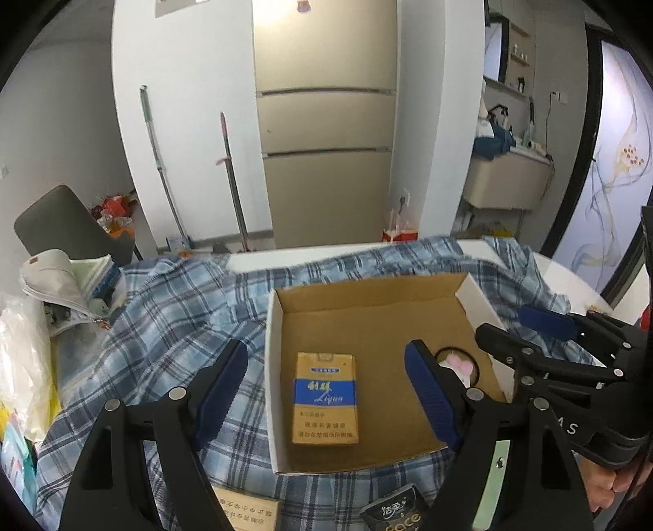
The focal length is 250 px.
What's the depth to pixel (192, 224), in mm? Roughly 1497 mm from the viewpoint.
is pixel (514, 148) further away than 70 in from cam no
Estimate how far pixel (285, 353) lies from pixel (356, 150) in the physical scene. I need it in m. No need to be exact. Just about 0.89 m.
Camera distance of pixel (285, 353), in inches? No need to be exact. 10 in, roughly.
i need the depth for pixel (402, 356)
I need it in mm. Pixel (402, 356) sits about 244 mm away.
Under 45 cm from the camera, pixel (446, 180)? no
